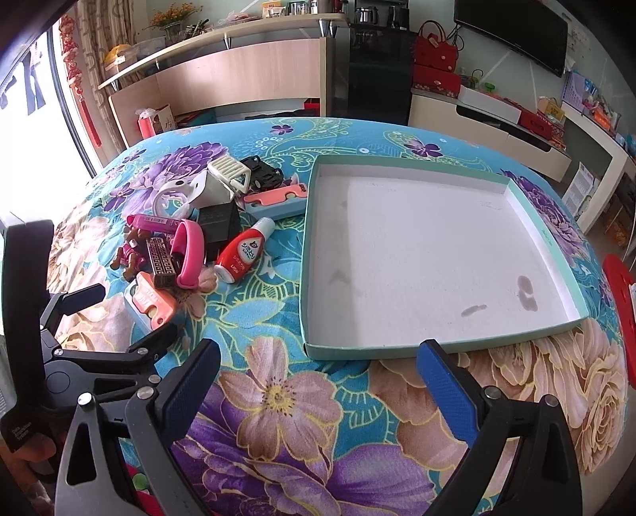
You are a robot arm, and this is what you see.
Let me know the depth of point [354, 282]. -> 199 mm
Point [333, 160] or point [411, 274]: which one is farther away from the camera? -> Point [333, 160]
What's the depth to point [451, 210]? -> 250 mm
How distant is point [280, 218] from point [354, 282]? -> 108 mm
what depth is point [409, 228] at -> 233 mm
